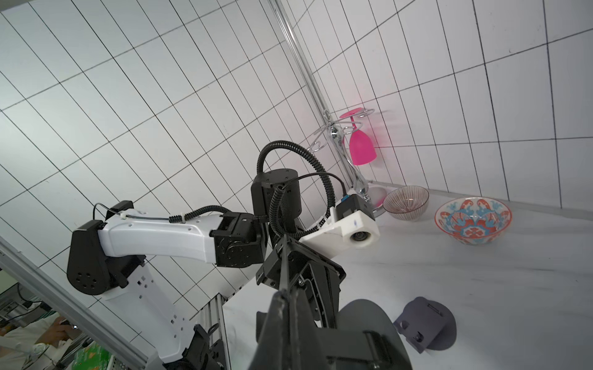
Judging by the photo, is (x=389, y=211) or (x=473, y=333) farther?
(x=389, y=211)

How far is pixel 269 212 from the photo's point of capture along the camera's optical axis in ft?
0.89

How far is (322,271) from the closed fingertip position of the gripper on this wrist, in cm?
14.0

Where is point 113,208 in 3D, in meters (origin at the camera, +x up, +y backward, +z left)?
(-0.042, -0.384, 0.323)

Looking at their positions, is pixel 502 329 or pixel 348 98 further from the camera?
pixel 348 98

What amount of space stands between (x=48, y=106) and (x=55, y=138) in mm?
77

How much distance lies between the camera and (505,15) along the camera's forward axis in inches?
13.39

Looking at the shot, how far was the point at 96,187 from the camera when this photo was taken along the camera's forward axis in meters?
0.59

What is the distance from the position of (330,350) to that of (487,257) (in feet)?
1.48

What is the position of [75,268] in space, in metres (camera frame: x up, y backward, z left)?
(-0.118, -0.313, 0.322)

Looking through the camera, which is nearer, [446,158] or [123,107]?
[446,158]

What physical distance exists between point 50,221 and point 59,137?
211mm

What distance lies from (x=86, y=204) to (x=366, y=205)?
2.431 feet

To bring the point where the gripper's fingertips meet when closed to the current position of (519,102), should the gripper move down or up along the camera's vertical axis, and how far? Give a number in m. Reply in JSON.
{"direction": "up", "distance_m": 0.194}

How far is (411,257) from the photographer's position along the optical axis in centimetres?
49.4

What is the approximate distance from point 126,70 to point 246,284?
2.388 feet

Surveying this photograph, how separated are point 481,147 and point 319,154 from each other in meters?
0.52

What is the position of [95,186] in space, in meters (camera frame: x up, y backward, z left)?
(-0.003, -0.585, 0.544)

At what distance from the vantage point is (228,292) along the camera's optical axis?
2.596 feet

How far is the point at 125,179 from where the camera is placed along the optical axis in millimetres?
614

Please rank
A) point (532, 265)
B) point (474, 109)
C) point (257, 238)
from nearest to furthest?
point (257, 238), point (532, 265), point (474, 109)

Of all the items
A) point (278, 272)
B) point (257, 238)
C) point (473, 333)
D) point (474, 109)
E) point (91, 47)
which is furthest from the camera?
point (91, 47)

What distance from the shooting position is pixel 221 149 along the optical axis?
0.72 metres

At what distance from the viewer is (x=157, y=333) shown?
0.39 metres

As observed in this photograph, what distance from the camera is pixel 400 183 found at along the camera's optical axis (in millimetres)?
747

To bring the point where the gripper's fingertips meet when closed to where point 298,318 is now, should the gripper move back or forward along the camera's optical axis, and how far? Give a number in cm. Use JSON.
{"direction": "back", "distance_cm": 2.0}

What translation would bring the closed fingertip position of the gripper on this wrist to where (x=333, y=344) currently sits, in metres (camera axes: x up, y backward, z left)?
(-0.057, -0.054, -0.032)
